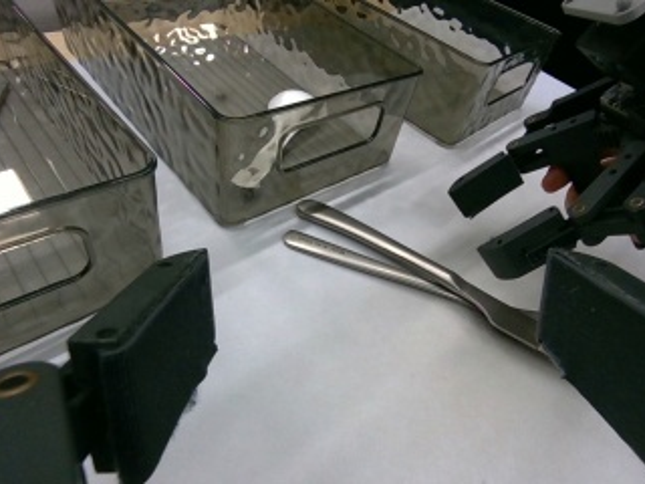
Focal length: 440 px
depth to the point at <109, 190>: 17.2 cm
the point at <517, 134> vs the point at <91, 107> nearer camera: the point at <91, 107>
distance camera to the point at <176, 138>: 26.4 cm
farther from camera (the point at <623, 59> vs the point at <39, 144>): the point at <39, 144>
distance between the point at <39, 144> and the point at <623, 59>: 32.9 cm
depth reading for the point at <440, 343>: 23.7 cm
